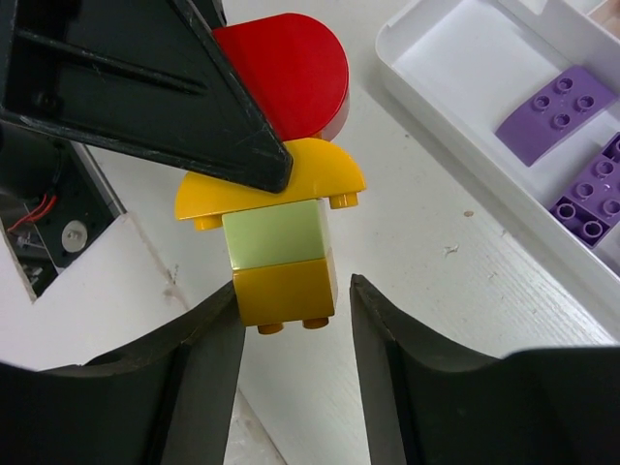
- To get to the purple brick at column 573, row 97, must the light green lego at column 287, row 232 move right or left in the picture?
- Right.
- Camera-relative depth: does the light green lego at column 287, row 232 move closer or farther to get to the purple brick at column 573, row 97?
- Farther.
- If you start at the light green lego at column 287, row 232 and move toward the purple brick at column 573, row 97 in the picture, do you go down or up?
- Up.
